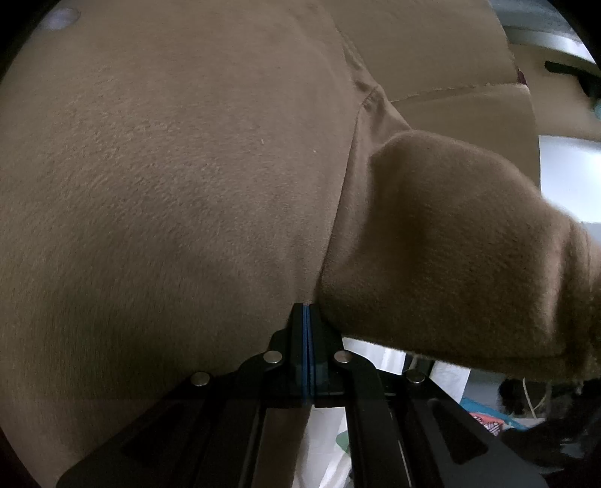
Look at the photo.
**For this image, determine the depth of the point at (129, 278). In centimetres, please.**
Its depth is about 6.1 centimetres.

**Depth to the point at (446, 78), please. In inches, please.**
The depth is 5.9 inches.

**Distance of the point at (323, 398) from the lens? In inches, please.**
The point at (323, 398) sits about 2.4 inches away.

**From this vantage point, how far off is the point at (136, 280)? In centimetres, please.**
6.3 centimetres from the camera.

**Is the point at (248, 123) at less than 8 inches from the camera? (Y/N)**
Y

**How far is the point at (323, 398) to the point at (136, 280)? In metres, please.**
approx 0.072 metres

